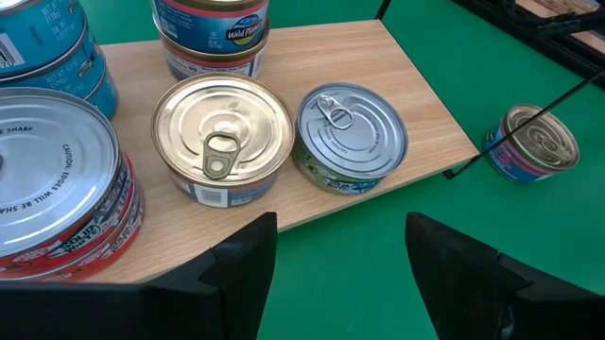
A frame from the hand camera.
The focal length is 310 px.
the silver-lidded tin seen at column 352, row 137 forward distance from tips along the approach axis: 12.5 cm
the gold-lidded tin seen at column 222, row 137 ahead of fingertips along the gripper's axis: 8.9 cm
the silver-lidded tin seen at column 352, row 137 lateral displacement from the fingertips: 2.4 cm to the right
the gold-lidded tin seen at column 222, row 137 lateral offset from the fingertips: 6.2 cm to the left
